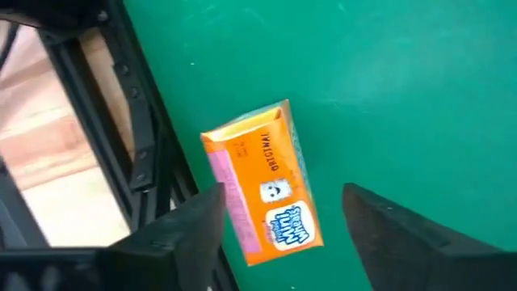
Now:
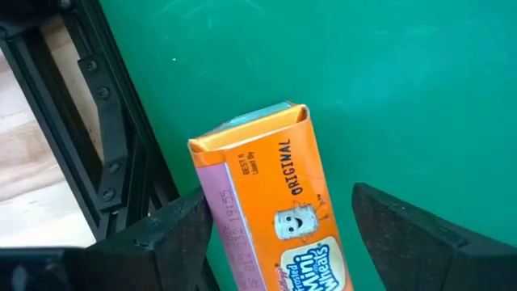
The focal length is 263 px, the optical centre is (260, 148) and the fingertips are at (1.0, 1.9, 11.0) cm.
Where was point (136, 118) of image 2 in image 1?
[158, 113]
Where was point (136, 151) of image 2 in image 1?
[160, 141]
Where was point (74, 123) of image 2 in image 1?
[105, 117]
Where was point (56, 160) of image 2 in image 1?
[90, 149]
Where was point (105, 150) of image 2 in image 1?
[136, 140]
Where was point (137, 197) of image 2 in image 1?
[164, 178]
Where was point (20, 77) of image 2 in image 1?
[63, 77]
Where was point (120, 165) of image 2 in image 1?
[149, 152]
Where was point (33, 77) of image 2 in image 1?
[73, 78]
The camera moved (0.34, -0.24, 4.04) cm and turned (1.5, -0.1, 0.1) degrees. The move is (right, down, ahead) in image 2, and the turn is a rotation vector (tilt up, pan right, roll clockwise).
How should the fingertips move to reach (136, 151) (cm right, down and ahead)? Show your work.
In image 1: (160, 141)
Lens distortion: small
Without the rotation = (160, 141) rotated by (-1.5, 0.1, -0.1) degrees = (161, 148)
Disparity in x = 161 - 136 = 25 px
Pixels from centre = 161 - 260 = -99 px
Depth = (focal length * move right - pixels from centre * move ahead) / disparity = (263 * 0.34 - (-99) * 4.04) / 25 = (89.42 - (-399.96)) / 25 = 489.38 / 25 = 19.6 cm
Right of the camera ≈ -9.4 cm
Down from the camera ≈ 0.3 cm
Offset = (right, down, depth) - fingertips = (-9.4, 0.3, 19.6) - (1.0, 1.9, 11.0) = (-10.4, -1.6, 8.6) cm
Between the fingers? no
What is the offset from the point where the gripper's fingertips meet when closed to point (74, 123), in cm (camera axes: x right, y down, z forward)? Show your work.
In image 1: (105, 117)
Lens distortion: small
Without the rotation = (105, 117) rotated by (-1.5, 0.1, -0.1) degrees = (106, 124)
Disparity in x = 106 - 74 = 32 px
Pixels from centre = 106 - 260 = -154 px
Depth = (focal length * move right - pixels from centre * move ahead) / disparity = (263 * 0.34 - (-154) * 4.04) / 32 = (89.42 - (-622.16)) / 32 = 711.58 / 32 = 22.2 cm
Right of the camera ≈ -15.9 cm
Down from the camera ≈ -2.1 cm
Offset = (right, down, depth) - fingertips = (-15.9, -2.1, 22.2) - (1.0, 1.9, 11.0) = (-16.9, -4.0, 11.2) cm
Between the fingers? no
